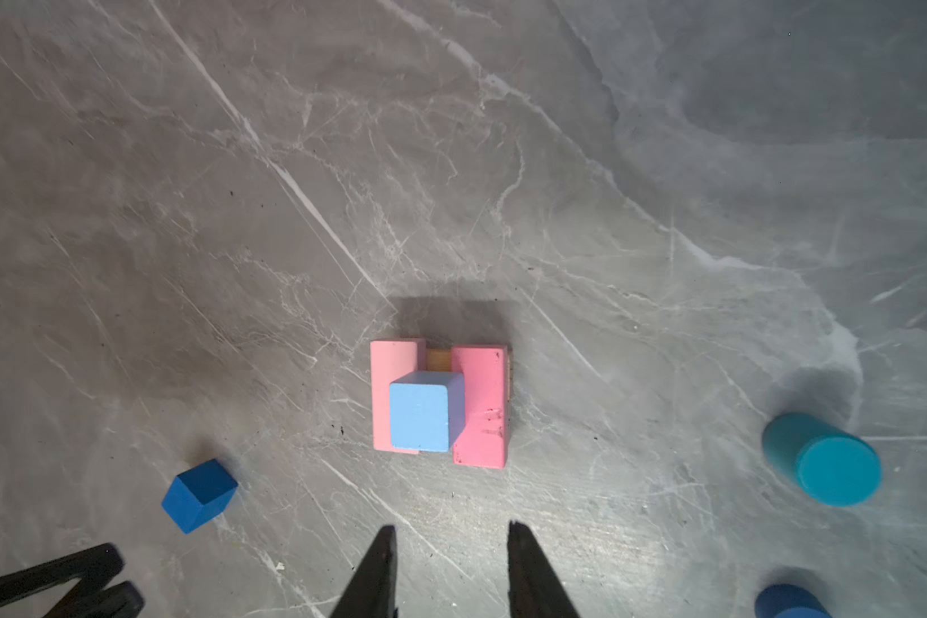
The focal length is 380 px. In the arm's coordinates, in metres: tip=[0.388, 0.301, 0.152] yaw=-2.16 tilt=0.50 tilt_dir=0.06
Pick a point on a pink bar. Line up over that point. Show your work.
Pink bar: at (479, 449)
Spot straight below the gripper: (523, 403)
Error right in the image: about -0.019 m
Error up in the image: about -0.018 m
Image right, in the arm's axes = (cos(yaw), sin(yaw)) = (cos(-2.16), sin(-2.16)) = (-0.556, -0.831)
Image up, in the arm's axes = (-sin(yaw), cos(yaw)) = (0.831, -0.556)
Move = error right * image right + error up * image up = -0.019 * (-0.556, -0.831) + (-0.018) * (0.831, -0.556) = (-0.004, 0.026) m
New position = tip + move = (0.388, 0.301) + (-0.004, 0.026) = (0.384, 0.327) m
Length of the move = sqrt((-0.004)^2 + 0.026^2) = 0.026 m
Already lined up (within 0.02 m)? 0.026 >= 0.02, so no
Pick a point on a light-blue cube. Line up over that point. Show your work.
Light-blue cube: at (427, 393)
Spot straight below the gripper: (523, 403)
Error right in the image: about -0.037 m
Error up in the image: about 0.016 m
Image right, in the arm's axes = (cos(yaw), sin(yaw)) = (cos(-2.16), sin(-2.16)) = (-0.556, -0.831)
Image up, in the arm's axes = (-sin(yaw), cos(yaw)) = (0.831, -0.556)
Move = error right * image right + error up * image up = -0.037 * (-0.556, -0.831) + 0.016 * (0.831, -0.556) = (0.034, 0.022) m
New position = tip + move = (0.388, 0.301) + (0.034, 0.022) = (0.422, 0.323) m
Length of the move = sqrt(0.034^2 + 0.022^2) = 0.040 m
Already lined up (within 0.02 m)? 0.040 >= 0.02, so no
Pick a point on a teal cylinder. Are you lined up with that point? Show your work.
Teal cylinder: at (821, 457)
Spot straight below the gripper: (523, 403)
Error right in the image: about 0.128 m
Error up in the image: about -0.005 m
Image right, in the arm's axes = (cos(yaw), sin(yaw)) = (cos(-2.16), sin(-2.16)) = (-0.556, -0.831)
Image up, in the arm's axes = (-sin(yaw), cos(yaw)) = (0.831, -0.556)
Move = error right * image right + error up * image up = 0.128 * (-0.556, -0.831) + (-0.005) * (0.831, -0.556) = (-0.075, -0.104) m
New position = tip + move = (0.388, 0.301) + (-0.075, -0.104) = (0.313, 0.197) m
Length of the move = sqrt((-0.075)^2 + (-0.104)^2) = 0.128 m
Lined up (within 0.02 m)? 0.128 >= 0.02, so no
